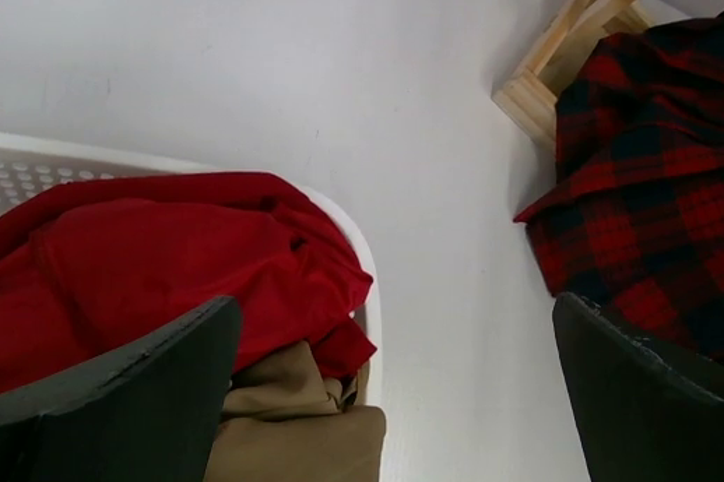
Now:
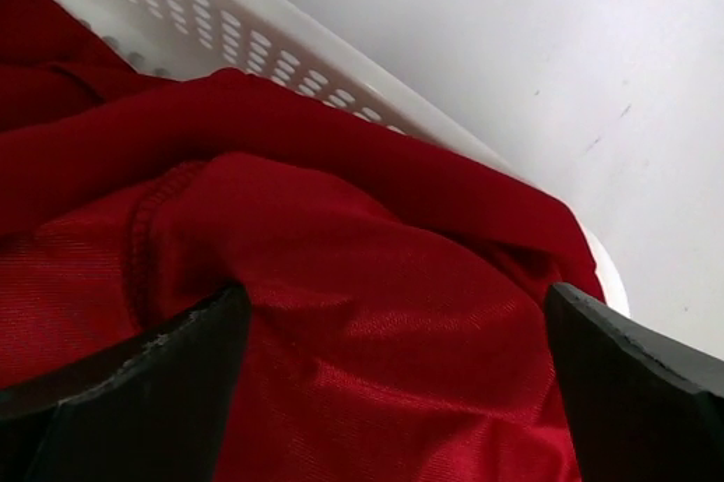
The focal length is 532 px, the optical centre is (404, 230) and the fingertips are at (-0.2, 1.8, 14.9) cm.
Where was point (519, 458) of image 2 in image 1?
[303, 293]
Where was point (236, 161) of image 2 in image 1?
[72, 211]
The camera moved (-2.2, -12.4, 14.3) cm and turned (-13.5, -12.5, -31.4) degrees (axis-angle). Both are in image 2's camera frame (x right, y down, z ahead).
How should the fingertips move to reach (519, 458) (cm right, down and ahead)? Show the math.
Match in image 1: (303, 293)
Lens distortion: small
With the camera's turn undone = (303, 293) rotated by (13.5, 12.5, 31.4) degrees = (431, 142)
Parallax in y = 142 - 458 = -316 px
Pixels from centre = 142 - 230 = -88 px
Depth = (focal length * move down - pixels from centre * move ahead) / parallax = (532 * (-12.4) - (-88) * 14.3) / (-316) = (-6596.8 - (-1258.4)) / (-316) = -5338.4 / (-316) = 16.9 cm
Right of the camera: about 3.7 cm
Down from the camera: about 7.4 cm
Offset = (right, down, depth) - fingertips = (3.7, 7.4, 16.9) - (-0.2, 1.8, 14.9) = (3.9, 5.6, 2.0) cm
If I closed now, would that point be between the fingertips? no
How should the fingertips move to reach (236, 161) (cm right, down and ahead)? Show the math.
Match in image 1: (72, 211)
Lens distortion: small
With the camera's turn undone = (72, 211) rotated by (13.5, 12.5, 31.4) degrees = (282, -43)
Parallax in y = -43 - 161 = -204 px
Pixels from centre = -43 - 230 = -273 px
Depth = (focal length * move down - pixels from centre * move ahead) / parallax = (532 * (-12.4) - (-273) * 14.3) / (-204) = (-6596.8 - (-3903.9)) / (-204) = -2692.9 / (-204) = 13.2 cm
Right of the camera = (x - centre x) * depth / focal length = (236 - 404) * 13.2 / 532 = -4.2 cm
Down from the camera = (y - centre y) * depth / focal length = (161 - 230) * 13.2 / 532 = -1.7 cm
Offset = (right, down, depth) - fingertips = (-4.2, -1.7, 13.2) - (-0.2, 1.8, 14.9) = (-4.0, -3.5, -1.7) cm
If I closed now, would that point be between the fingertips? no
